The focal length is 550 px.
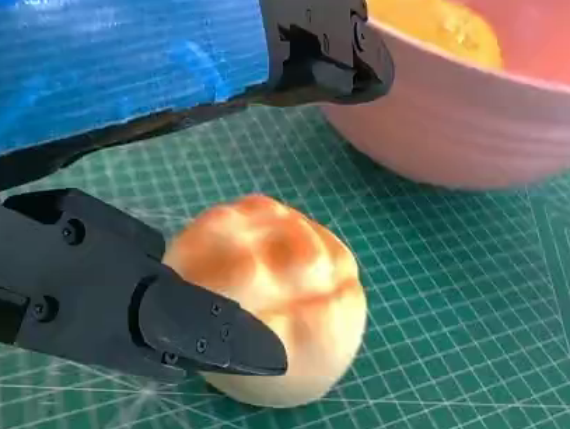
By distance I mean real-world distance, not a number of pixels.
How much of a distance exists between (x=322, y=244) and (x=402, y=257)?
0.271ft

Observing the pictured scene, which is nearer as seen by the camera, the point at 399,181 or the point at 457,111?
the point at 457,111

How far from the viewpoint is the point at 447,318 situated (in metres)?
0.24

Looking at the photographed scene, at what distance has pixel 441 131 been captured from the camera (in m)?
0.22

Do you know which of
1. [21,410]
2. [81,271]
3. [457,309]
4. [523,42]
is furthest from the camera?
[523,42]

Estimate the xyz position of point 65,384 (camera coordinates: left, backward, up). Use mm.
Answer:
(76, -185, -59)

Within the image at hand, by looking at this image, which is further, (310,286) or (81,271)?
(310,286)

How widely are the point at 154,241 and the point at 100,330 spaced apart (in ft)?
0.08

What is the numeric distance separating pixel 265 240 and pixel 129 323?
0.10 meters

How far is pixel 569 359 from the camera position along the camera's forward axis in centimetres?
23.5

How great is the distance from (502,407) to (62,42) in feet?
0.69

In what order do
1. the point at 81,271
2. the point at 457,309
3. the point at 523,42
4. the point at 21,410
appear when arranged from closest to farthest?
the point at 81,271 < the point at 21,410 < the point at 457,309 < the point at 523,42

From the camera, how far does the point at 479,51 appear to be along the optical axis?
0.31 metres

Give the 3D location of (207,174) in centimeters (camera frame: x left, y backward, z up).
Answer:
(3.8, -27.6, 2.0)

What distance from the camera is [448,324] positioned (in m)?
0.24

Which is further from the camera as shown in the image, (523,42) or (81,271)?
(523,42)

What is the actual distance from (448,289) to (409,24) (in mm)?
141

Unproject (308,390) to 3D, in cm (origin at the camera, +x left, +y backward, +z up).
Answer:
(-0.8, -17.5, -5.7)

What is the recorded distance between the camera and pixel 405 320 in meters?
0.23

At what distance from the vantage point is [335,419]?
7.67 inches

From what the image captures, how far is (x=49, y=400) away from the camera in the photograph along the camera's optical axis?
18.0 centimetres

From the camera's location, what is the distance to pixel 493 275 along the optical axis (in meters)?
0.26
